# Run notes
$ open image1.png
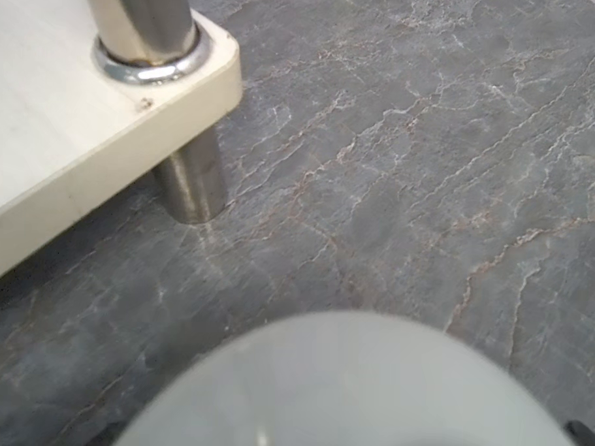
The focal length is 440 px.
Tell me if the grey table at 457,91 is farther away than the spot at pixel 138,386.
Yes.
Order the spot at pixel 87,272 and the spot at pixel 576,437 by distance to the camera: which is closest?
The spot at pixel 576,437.
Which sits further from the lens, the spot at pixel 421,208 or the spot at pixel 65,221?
The spot at pixel 421,208.
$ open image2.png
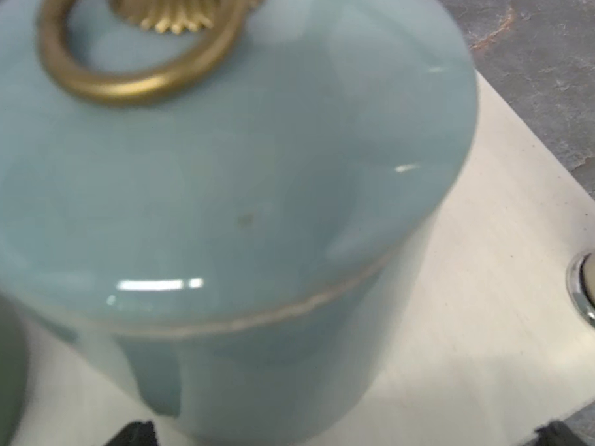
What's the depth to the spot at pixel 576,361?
Around 12.6 cm.
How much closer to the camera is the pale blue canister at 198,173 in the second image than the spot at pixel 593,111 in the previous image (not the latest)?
16.8 cm.
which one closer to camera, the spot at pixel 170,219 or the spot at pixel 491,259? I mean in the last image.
The spot at pixel 170,219.
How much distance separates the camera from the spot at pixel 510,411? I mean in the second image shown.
Around 11.9 cm.
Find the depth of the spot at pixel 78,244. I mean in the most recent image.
Around 5.1 cm.
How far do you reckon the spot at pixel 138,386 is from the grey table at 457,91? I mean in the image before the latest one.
Around 19.1 cm.
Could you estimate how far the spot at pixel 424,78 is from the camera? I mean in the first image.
Around 22.8 cm.
